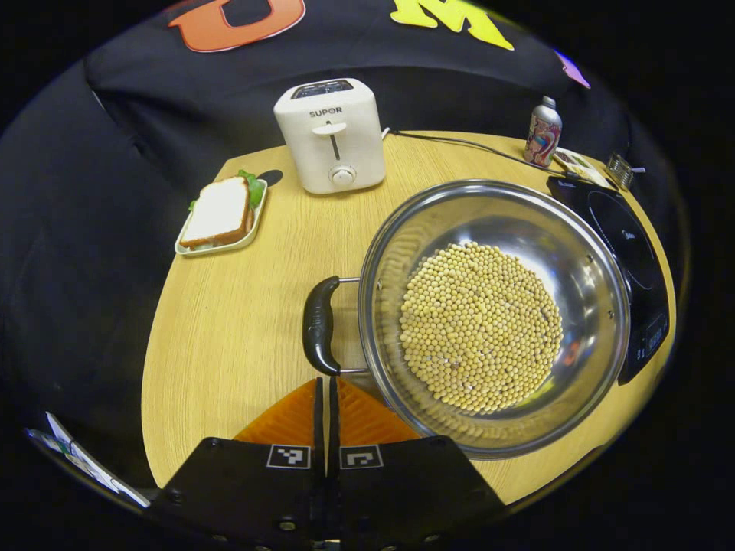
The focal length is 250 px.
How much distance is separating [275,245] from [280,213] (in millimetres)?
65

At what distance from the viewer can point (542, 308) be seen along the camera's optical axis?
206 mm

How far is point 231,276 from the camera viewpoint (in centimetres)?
26.2

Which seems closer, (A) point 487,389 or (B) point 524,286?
(A) point 487,389

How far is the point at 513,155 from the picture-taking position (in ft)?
1.232

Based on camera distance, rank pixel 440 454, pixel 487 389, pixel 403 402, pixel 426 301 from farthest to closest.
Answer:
pixel 426 301, pixel 487 389, pixel 403 402, pixel 440 454

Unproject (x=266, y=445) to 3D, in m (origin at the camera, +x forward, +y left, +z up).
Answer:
(0.060, 0.033, -0.068)

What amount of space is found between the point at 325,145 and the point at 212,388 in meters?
0.328

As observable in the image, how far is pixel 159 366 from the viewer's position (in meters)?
0.197

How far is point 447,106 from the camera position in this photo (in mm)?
374

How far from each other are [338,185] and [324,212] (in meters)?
0.045

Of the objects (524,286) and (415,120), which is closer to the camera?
(524,286)

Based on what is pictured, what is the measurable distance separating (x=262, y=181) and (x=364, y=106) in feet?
0.677

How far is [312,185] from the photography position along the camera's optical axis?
0.996 feet

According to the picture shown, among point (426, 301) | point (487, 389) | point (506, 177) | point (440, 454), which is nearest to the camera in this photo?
point (440, 454)

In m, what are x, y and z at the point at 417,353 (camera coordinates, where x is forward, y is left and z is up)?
(0.196, -0.044, -0.075)

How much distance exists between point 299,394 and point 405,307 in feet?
0.428

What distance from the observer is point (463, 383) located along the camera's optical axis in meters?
0.177

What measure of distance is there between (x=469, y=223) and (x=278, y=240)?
0.223 metres

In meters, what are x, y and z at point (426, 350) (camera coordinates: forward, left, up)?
(0.197, -0.052, -0.072)

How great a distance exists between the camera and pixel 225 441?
0.188 ft

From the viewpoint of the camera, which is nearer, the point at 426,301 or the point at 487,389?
the point at 487,389

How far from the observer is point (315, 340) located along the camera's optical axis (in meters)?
0.151
